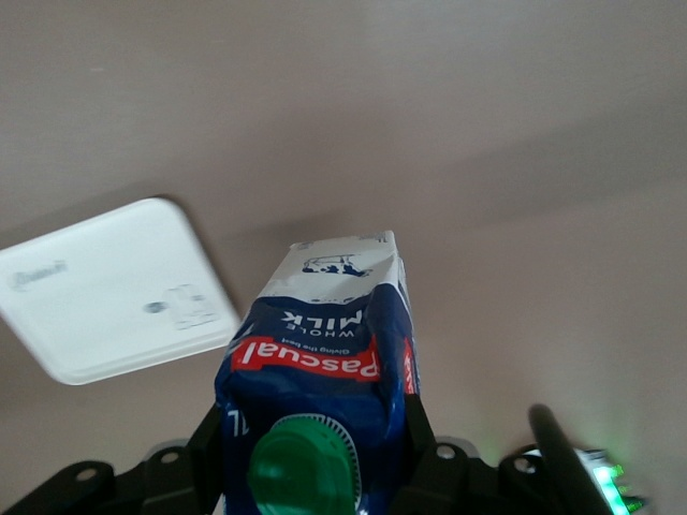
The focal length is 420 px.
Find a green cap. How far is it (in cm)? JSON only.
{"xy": [302, 464], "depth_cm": 11.2}
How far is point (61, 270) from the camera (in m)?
0.54
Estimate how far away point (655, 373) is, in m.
0.57
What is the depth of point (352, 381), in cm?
12.9
